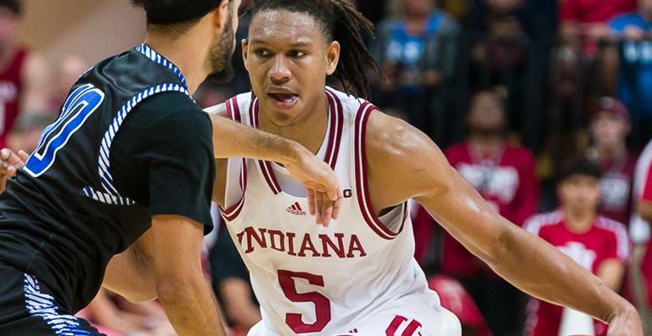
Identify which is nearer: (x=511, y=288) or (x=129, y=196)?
(x=129, y=196)

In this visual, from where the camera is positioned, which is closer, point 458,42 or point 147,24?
point 147,24

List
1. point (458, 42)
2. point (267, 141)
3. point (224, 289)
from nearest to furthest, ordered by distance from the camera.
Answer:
point (267, 141), point (224, 289), point (458, 42)

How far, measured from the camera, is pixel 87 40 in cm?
2264

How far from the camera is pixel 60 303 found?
705cm

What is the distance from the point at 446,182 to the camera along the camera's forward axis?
8.31 metres

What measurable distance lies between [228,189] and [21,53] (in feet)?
32.3

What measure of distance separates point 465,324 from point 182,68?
10.2 meters

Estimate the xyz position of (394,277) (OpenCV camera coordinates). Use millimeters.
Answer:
(231, 369, 8912)

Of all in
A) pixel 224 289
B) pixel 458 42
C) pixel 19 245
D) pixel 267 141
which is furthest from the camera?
pixel 458 42

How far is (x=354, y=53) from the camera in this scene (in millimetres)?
9277

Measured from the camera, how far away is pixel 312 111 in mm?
8693

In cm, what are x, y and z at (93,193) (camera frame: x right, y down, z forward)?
(-62, 7, 697)

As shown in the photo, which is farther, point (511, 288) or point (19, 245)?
point (511, 288)

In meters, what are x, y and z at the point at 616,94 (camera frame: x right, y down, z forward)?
(2.11, -0.53, 19.21)

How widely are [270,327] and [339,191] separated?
38.9 inches

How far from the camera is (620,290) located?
17202 mm

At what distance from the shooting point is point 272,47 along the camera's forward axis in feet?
28.0

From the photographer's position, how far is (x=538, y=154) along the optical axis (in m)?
19.6

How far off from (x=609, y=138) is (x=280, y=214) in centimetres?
971

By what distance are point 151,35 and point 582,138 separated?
41.0ft

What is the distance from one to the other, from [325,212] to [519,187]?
31.8 feet

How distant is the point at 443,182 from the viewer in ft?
27.2
